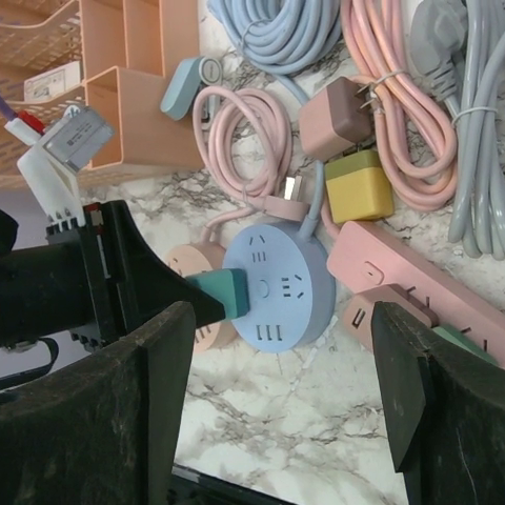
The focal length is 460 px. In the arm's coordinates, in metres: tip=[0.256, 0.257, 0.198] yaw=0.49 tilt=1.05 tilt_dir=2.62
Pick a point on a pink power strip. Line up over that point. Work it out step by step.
Pink power strip: at (371, 262)
Where the gripper would land: (490, 272)
Offset right in the image ≈ -0.069 m
Offset up in the image ≈ 0.005 m
Image right, in the arm's axes = (cos(yaw), sin(yaw)) = (cos(0.49), sin(0.49)) = (0.882, 0.471)
Image up, in the arm's axes = (-sin(yaw), cos(yaw)) = (-0.471, 0.882)
Move = offset right * image right + offset up * image up = -0.069 * (0.882, 0.471) + 0.005 * (-0.471, 0.882) = (-0.063, -0.028) m
New position = tip + move = (0.256, 0.257) + (-0.063, -0.028) = (0.193, 0.229) m
Length of the move = sqrt((-0.063)^2 + (-0.028)^2) = 0.069 m
Lined up already (within 0.02 m)? 0.069 >= 0.02, so no
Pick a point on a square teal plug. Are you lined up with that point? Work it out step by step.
Square teal plug: at (219, 283)
Where the gripper would land: (490, 272)
Offset right in the image ≈ -0.190 m
Offset up in the image ≈ -0.016 m
Image right, in the arm's axes = (cos(yaw), sin(yaw)) = (cos(0.49), sin(0.49)) = (0.882, 0.471)
Image up, in the arm's axes = (-sin(yaw), cos(yaw)) = (-0.471, 0.882)
Move = offset right * image right + offset up * image up = -0.190 * (0.882, 0.471) + (-0.016) * (-0.471, 0.882) = (-0.160, -0.104) m
New position = tip + move = (0.256, 0.257) + (-0.160, -0.104) = (0.096, 0.153) m
Length of the move = sqrt((-0.160)^2 + (-0.104)^2) = 0.191 m
Lined up (within 0.02 m)? 0.191 >= 0.02, so no
